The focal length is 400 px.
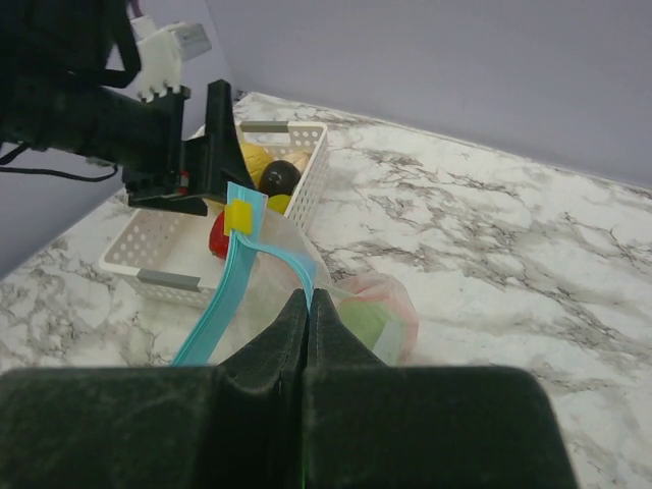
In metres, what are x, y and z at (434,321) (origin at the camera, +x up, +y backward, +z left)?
(-0.082, -0.438, -0.116)

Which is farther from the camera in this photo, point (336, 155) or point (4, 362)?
point (336, 155)

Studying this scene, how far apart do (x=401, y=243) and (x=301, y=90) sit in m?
0.424

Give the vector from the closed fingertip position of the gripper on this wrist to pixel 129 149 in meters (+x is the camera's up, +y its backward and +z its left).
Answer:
(0.095, -0.156, 0.147)

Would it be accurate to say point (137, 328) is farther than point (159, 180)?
Yes

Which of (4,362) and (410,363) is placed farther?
(4,362)

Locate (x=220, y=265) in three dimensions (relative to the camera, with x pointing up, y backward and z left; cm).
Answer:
(-2.5, -54.0, 14.6)

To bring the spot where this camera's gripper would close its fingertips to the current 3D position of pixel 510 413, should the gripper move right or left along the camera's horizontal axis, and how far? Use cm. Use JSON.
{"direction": "right", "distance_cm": 2.1}

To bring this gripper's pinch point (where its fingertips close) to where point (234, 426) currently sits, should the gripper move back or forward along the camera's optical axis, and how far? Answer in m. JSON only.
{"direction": "back", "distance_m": 0.108}

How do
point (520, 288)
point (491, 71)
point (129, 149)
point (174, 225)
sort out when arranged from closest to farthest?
point (129, 149)
point (520, 288)
point (491, 71)
point (174, 225)

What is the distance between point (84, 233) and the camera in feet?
2.077

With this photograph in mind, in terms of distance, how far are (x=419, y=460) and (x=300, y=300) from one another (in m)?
0.103

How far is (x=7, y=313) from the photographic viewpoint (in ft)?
1.807

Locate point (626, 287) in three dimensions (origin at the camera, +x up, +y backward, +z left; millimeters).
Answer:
(-44, -426, -320)

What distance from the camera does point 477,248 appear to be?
49.1 centimetres

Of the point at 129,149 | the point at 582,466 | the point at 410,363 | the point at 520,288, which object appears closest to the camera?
the point at 129,149

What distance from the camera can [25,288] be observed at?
0.576 meters

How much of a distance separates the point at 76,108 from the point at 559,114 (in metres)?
0.544

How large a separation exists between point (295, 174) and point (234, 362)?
49.1cm

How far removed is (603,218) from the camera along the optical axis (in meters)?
0.489

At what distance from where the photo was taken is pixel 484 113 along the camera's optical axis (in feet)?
1.922

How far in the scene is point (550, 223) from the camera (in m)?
0.498

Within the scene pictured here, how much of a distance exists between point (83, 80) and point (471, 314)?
0.409 meters

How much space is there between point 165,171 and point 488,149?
0.478m

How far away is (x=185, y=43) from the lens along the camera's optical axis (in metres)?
0.346

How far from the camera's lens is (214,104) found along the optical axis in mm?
336

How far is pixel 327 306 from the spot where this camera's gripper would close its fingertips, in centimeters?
2.5
